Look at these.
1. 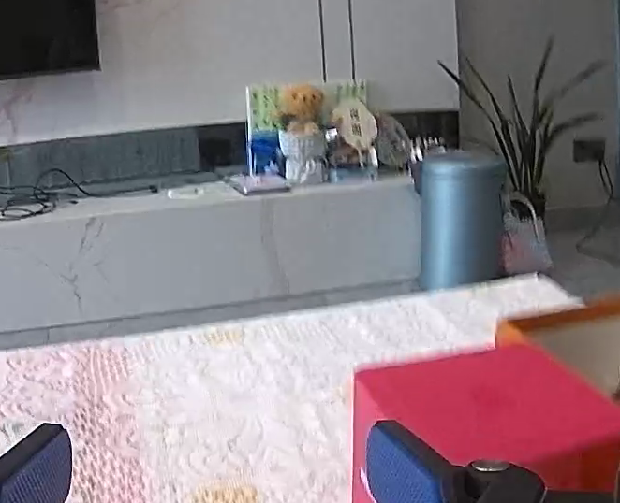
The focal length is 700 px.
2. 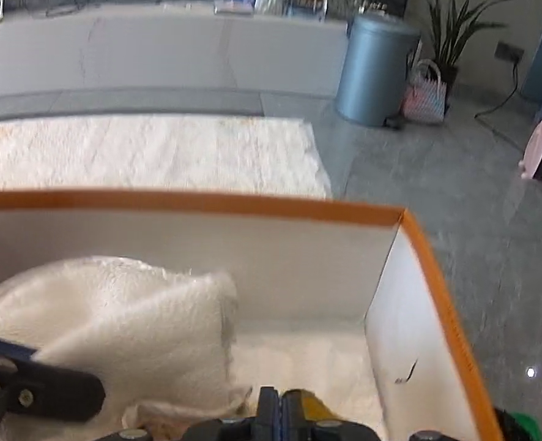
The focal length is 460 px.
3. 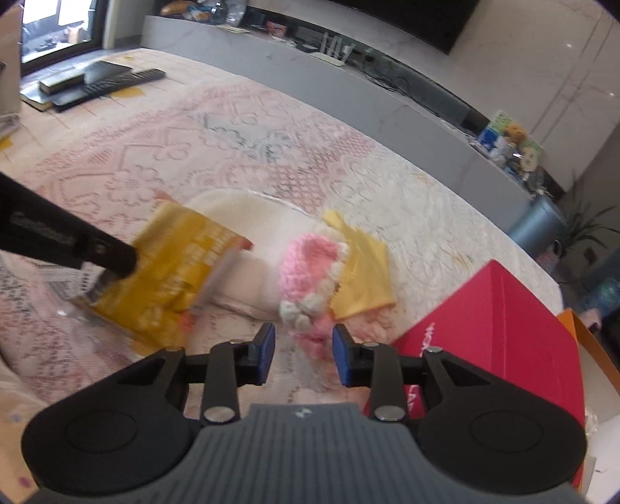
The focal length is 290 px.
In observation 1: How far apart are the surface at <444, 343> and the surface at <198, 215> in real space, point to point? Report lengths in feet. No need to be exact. 4 feet
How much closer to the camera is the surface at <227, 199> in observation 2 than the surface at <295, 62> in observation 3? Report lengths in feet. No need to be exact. 4 feet
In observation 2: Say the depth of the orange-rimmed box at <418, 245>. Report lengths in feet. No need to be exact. 1 foot
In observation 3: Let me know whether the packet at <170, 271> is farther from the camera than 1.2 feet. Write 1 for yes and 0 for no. 0
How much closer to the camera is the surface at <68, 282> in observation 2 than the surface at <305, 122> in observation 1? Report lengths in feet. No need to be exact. 6 feet
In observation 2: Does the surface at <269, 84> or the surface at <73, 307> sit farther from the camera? the surface at <269, 84>
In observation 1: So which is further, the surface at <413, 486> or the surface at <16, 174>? the surface at <16, 174>
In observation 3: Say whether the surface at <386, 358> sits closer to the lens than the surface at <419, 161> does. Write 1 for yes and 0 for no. 1
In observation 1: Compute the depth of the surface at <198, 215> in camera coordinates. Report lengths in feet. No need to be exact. 6 feet
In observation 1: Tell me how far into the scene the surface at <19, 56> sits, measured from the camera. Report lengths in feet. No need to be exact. 6 feet
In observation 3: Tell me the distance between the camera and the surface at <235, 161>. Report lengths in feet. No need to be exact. 1 foot
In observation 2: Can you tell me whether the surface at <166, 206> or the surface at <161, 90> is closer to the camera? the surface at <166, 206>
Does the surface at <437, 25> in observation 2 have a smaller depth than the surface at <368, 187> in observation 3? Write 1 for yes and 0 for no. 0
